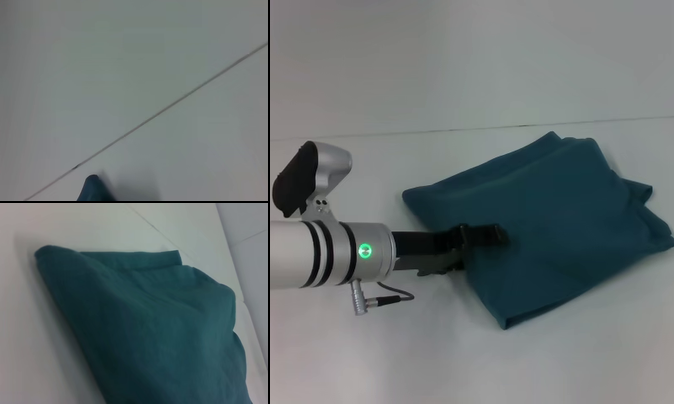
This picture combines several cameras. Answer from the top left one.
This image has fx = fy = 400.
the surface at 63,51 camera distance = 25.3in
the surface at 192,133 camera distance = 16.3in
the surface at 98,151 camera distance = 19.7in
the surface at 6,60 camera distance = 30.2in
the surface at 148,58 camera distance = 19.7in
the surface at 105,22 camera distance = 23.3in
